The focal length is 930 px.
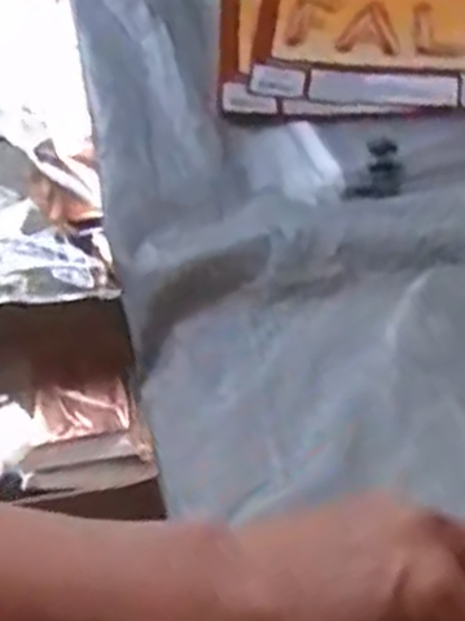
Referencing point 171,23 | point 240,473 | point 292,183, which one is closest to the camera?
point 240,473

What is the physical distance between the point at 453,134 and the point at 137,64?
7.92 inches

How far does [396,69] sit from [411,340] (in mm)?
205

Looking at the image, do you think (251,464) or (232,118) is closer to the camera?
(251,464)

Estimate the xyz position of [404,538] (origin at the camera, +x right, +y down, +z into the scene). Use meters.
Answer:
(0.063, 0.083, 0.331)

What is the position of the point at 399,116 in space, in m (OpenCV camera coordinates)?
(0.104, -0.120, 0.582)

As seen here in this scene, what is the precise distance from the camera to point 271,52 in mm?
608

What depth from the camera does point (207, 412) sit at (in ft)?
1.559

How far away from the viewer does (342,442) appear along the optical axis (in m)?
0.460

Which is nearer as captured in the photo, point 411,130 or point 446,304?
point 446,304

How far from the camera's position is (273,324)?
0.503 m

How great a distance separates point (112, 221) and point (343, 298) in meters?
0.137

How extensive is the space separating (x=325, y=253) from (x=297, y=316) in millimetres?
42

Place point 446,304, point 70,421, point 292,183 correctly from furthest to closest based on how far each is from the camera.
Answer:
point 70,421 > point 292,183 > point 446,304

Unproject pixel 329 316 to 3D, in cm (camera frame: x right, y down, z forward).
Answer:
(5.3, 0.4, 50.3)

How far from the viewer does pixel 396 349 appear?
1.600 ft

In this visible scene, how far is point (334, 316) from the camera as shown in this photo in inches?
19.79

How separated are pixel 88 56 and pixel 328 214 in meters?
0.190

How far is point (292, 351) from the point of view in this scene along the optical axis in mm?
494

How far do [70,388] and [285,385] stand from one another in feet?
2.359

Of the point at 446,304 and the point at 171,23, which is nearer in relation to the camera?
the point at 446,304

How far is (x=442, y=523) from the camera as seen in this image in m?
0.344

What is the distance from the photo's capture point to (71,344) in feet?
3.799
